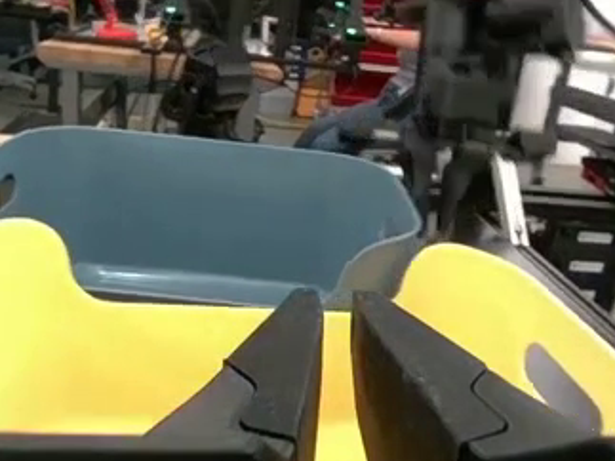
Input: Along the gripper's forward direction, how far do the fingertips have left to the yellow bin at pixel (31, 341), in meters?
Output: around 0.19 meters
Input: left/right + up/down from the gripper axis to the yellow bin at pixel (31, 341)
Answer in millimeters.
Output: 145 millimeters to the left and 122 millimeters down
